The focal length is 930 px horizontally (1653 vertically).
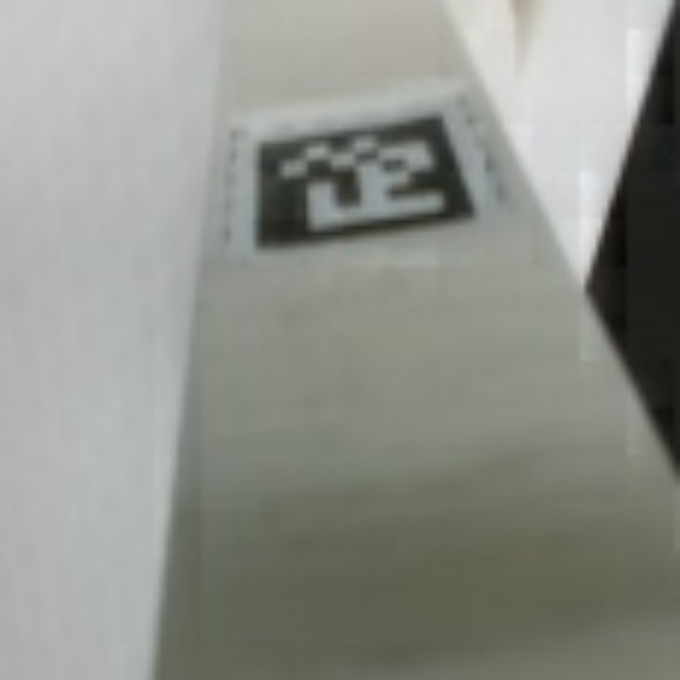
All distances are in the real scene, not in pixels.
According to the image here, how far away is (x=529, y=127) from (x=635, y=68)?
0.018 m

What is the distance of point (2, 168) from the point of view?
0.173 meters

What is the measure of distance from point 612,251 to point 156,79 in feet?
0.302

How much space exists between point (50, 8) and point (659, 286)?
0.123 meters

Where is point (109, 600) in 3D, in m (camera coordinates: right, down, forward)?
(-0.047, 0.030, 0.190)

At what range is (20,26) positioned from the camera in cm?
16.9

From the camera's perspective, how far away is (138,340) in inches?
7.14

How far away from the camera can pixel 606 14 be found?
6.01 inches

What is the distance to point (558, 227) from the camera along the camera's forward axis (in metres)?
0.158

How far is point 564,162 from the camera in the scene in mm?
156

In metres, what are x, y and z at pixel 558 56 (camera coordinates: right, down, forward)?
(0.036, -0.026, 0.153)

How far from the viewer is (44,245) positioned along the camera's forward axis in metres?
0.176

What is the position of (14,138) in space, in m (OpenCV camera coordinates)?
(-0.059, -0.020, 0.172)

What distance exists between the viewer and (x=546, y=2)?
15.2cm

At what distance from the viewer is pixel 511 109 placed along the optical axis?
0.154m
